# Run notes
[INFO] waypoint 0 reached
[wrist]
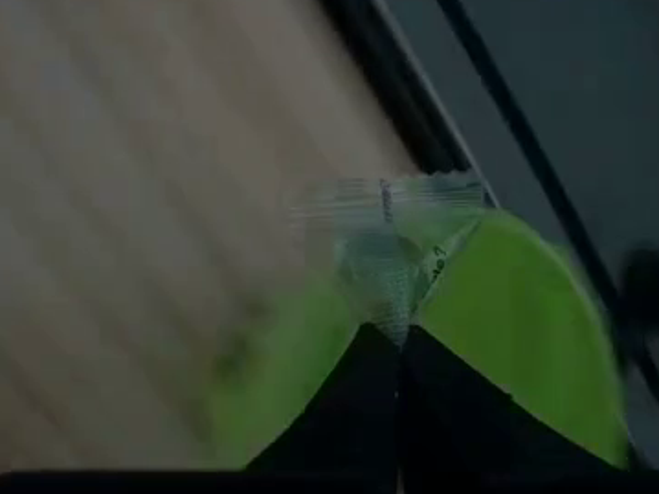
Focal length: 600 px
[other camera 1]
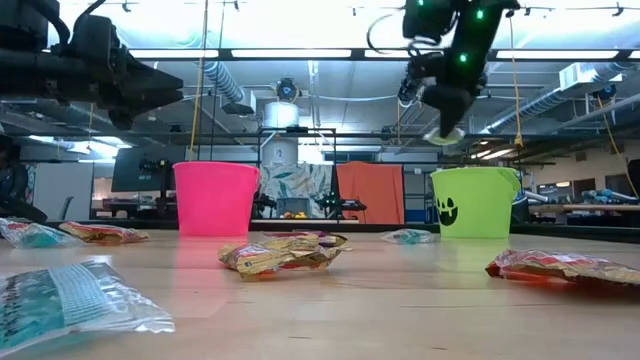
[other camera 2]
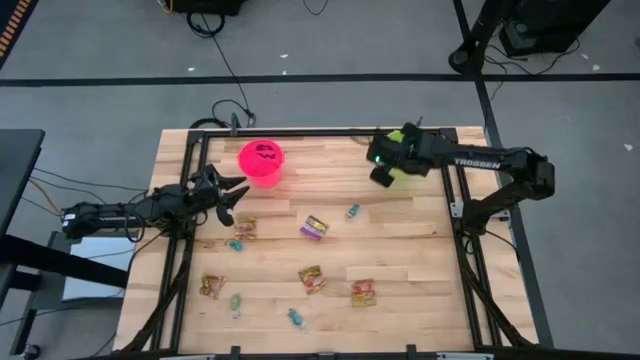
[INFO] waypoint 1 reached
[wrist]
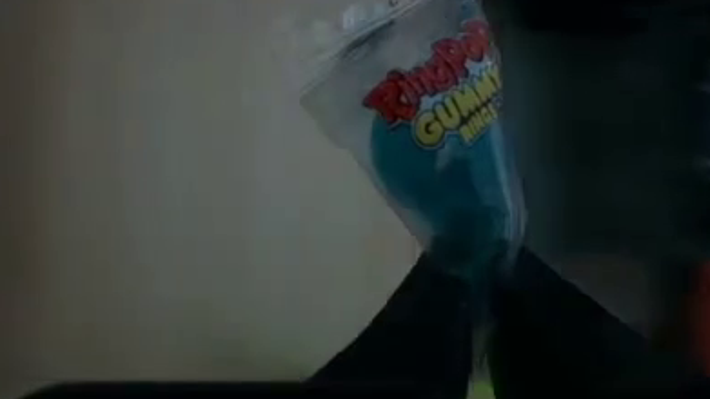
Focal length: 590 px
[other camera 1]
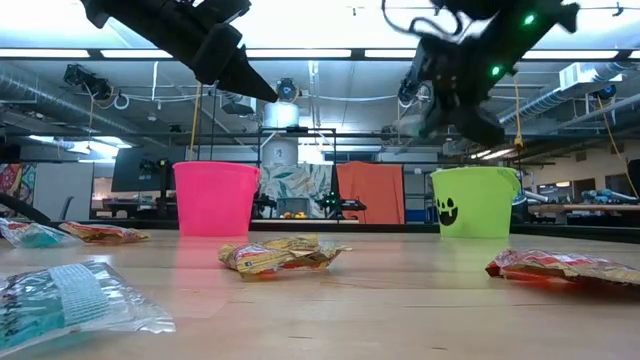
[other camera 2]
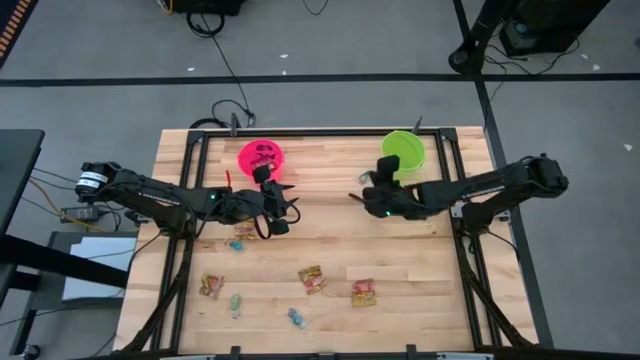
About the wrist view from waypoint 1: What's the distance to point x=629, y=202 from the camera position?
219.2 cm
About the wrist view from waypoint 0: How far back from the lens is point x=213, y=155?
28.1 cm
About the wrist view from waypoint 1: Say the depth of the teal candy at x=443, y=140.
8.5 cm
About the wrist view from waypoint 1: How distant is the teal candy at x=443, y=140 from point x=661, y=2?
245.5 cm
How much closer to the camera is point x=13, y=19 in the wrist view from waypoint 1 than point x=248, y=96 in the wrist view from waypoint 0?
9.6 cm
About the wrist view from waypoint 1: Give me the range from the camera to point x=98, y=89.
22.0 cm
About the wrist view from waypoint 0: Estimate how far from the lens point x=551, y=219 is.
163.8 cm
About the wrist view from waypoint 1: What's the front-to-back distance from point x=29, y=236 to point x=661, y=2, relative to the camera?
190.4 cm
